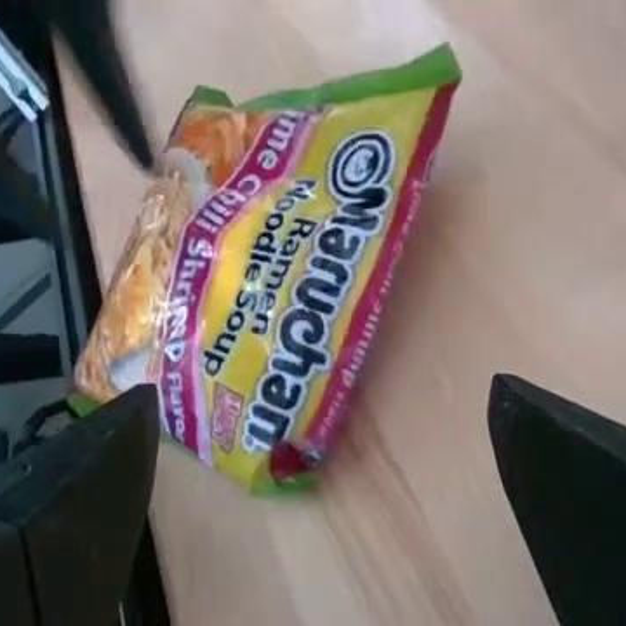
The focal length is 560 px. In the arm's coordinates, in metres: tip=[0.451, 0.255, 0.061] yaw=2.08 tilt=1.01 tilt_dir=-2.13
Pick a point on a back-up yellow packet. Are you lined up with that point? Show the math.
Back-up yellow packet: at (239, 319)
Where the gripper would land, going straight down: (444, 466)
Gap right in the image ≈ -0.043 m
Gap up in the image ≈ 0.044 m
Image right, in the arm's axes = (cos(yaw), sin(yaw)) = (cos(2.08), sin(2.08)) = (-0.487, 0.873)
Image up, in the arm's axes = (-sin(yaw), cos(yaw)) = (-0.873, -0.487)
Move = gap right * image right + gap up * image up = -0.043 * (-0.487, 0.873) + 0.044 * (-0.873, -0.487) = (-0.017, -0.059) m
Target = tip + move = (0.451, 0.255) + (-0.017, -0.059) = (0.434, 0.196) m
Distance to move = sqrt((-0.017)^2 + (-0.059)^2) = 0.061 m
Lined up (within 0.02 m)? 0.061 >= 0.02, so no
